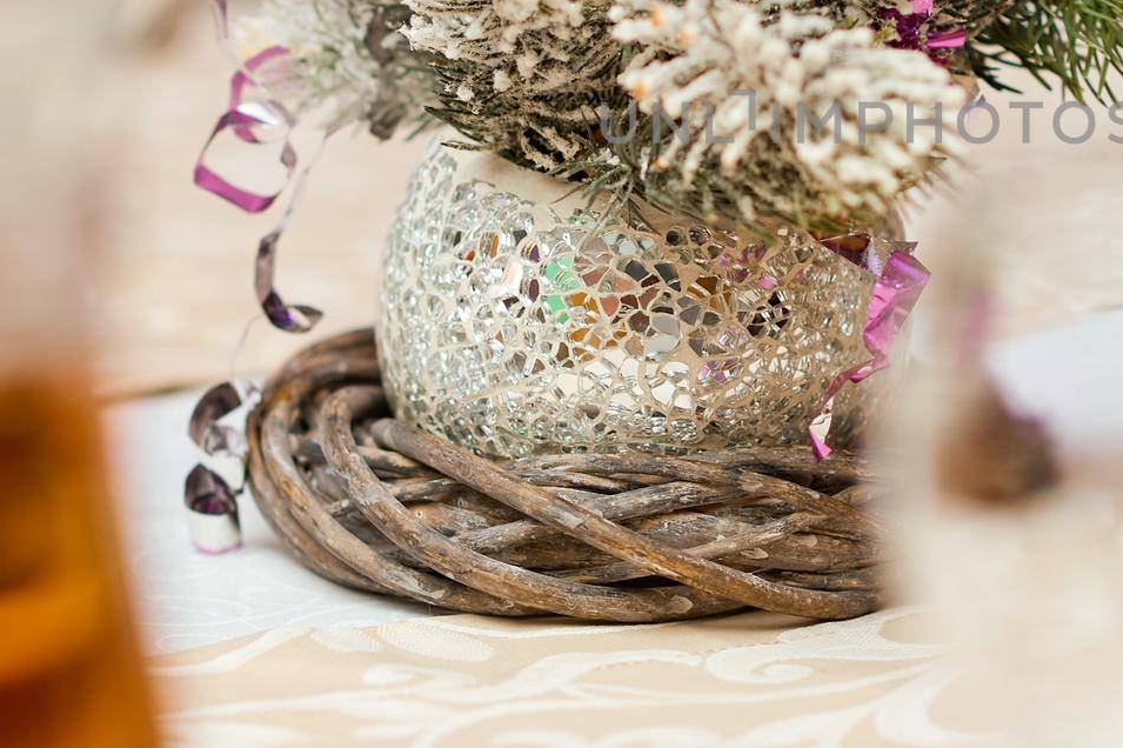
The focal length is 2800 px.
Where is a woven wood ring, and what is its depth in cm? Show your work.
Pixel: (547, 512)
Edge pixels: (254, 466), (875, 568)
Span in the image = √((875 - 254)² + (568 - 466)²) = 629 px
Real span ≈ 13.2 cm
Distance from the camera = focal length · real span / span in the image = 2800 · 13.2 / 629 = 58.8 cm
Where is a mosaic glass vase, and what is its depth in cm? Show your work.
Pixel: (603, 319)
Edge pixels: (382, 289), (890, 380)
Span in the image = √((890 - 382)² + (380 - 289)²) = 516 px
Real span ≈ 11.1 cm
Distance from the camera = focal length · real span / span in the image = 2800 · 11.1 / 516 = 60.2 cm
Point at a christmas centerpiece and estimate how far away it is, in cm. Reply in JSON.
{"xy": [656, 40], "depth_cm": 55.3}
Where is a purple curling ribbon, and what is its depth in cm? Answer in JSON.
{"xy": [254, 131], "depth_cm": 65.1}
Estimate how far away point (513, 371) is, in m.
0.604
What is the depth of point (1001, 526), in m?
0.437
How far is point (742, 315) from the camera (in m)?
0.601
